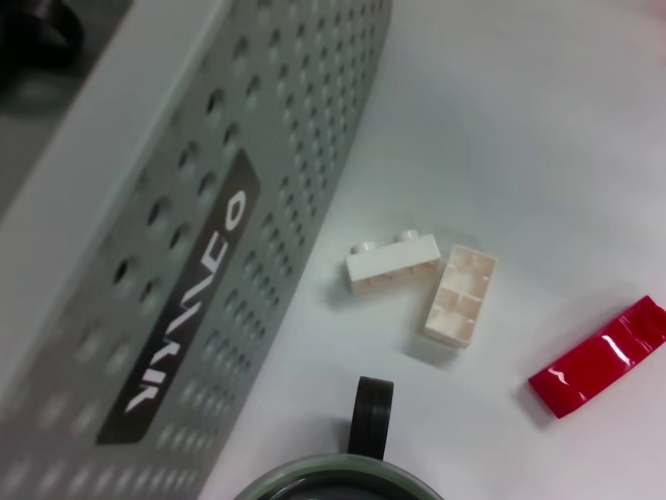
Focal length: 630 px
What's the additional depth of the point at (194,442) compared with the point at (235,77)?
5.8 cm.
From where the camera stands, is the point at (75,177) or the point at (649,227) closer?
That's the point at (75,177).
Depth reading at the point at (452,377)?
Maybe 21.2 cm.
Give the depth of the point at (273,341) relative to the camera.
About 21.2 cm.
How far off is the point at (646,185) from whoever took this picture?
Roughly 23.1 cm.
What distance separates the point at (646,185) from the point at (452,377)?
approx 10.1 cm
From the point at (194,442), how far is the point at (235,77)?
It's about 9.9 cm.
